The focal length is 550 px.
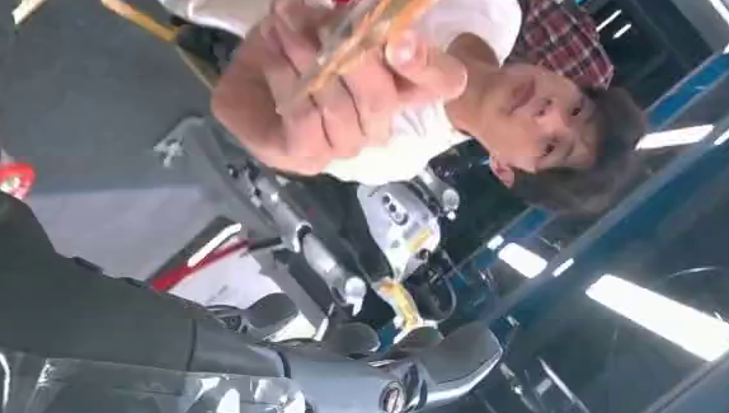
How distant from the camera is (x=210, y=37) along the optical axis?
2266mm

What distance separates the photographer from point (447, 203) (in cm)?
227.9

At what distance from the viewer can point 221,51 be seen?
227.8cm

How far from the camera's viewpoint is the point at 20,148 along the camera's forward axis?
2.497 meters

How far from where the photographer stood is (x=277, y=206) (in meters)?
2.033

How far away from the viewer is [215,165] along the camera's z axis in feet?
12.177

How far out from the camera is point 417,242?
2.109m

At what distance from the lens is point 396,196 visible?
82.50 inches
